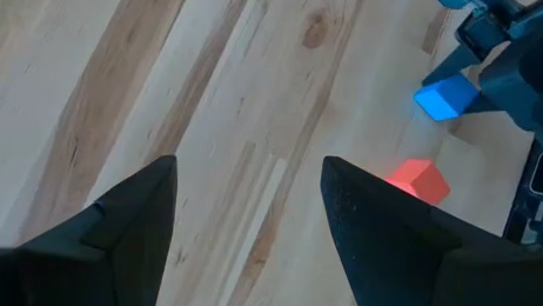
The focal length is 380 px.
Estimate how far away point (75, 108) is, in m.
0.276
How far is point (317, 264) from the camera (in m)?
0.312
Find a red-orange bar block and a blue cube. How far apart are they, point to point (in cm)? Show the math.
Red-orange bar block: at (419, 178), depth ≈ 30.2 cm
Blue cube: at (444, 98), depth ≈ 31.1 cm
Offset across the image ≈ 6.9 cm
Depth offset = 31.1 − 30.2 = 0.9 cm
Straight-line distance = √(offset across the image² + depth offset²) = √(6.9² + 0.9²) = 7.0 cm
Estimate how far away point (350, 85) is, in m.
0.327
